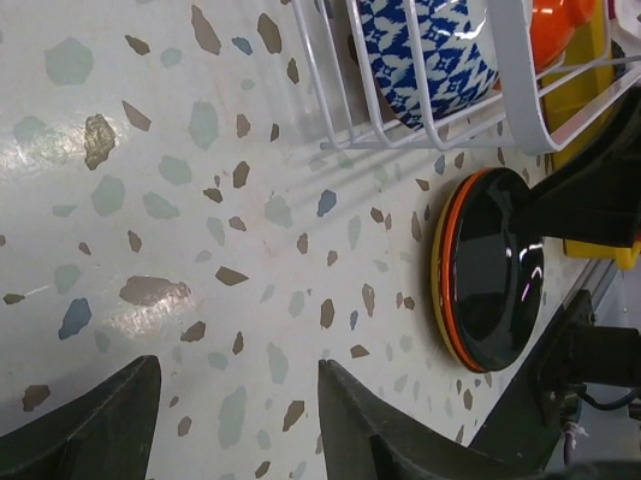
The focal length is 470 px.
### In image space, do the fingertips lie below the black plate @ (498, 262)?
Yes.

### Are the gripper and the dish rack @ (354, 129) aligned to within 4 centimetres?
No.

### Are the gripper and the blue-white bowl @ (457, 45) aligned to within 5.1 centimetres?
No.

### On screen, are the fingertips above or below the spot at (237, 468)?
The fingertips appear above the spot at (237, 468) in the image.

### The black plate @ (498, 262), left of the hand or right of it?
Hmm, right.

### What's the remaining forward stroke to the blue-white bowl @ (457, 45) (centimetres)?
16.1 centimetres from the fingertips.

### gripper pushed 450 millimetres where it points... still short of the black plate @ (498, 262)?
No.

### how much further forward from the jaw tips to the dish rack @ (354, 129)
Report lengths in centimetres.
It's 16.9 centimetres.

